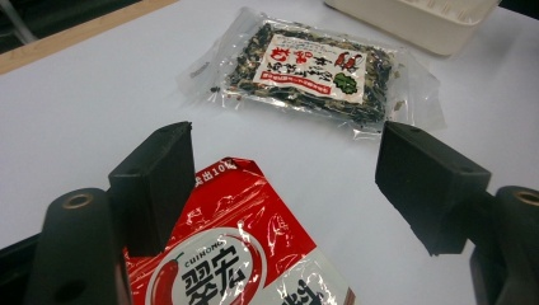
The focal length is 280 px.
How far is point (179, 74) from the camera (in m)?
0.323
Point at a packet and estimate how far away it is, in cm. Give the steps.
Pixel: (293, 66)
Edge pixels: (208, 51), (441, 106)
Span in the image = √((441 − 208)² + (106 − 51)²) = 239 px
True span ≈ 27.8 cm
Distance = focal length × true span / span in the image = 280 × 27.8 / 239 = 32.6 cm
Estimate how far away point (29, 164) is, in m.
0.241
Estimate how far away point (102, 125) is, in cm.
27.1
